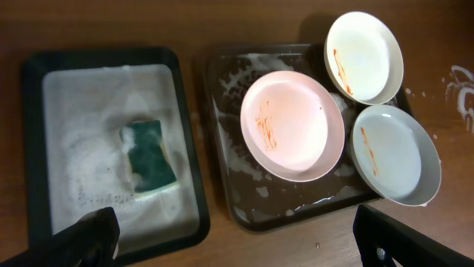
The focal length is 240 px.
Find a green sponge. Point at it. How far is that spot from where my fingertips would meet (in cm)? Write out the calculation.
Where the fingertips would meet: at (235, 219), depth ≈ 9.5 cm
Green sponge: at (141, 134), depth ≈ 30.6 cm
Forward = object depth − fingertip depth = 30.6 − 9.5 = 21.1 cm
Right of the fingertips ≈ -12.3 cm
Down from the fingertips ≈ -3.3 cm
Distance = √(forward² + right² + down²) = √(21.1² + (-12.3)² + (-3.3)²) = 24.6 cm
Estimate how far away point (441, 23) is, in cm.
62.8
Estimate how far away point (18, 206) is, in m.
0.281
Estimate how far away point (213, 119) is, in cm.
37.0
